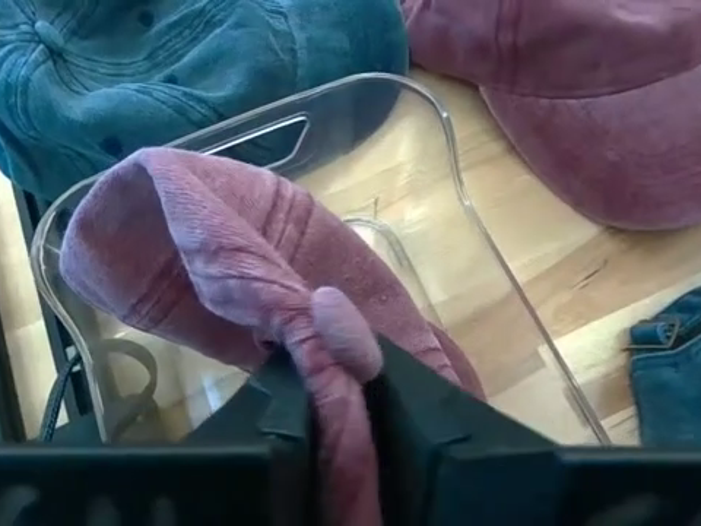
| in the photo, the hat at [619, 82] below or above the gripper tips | above |
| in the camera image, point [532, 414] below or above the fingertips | below |
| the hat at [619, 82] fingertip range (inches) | 9 |
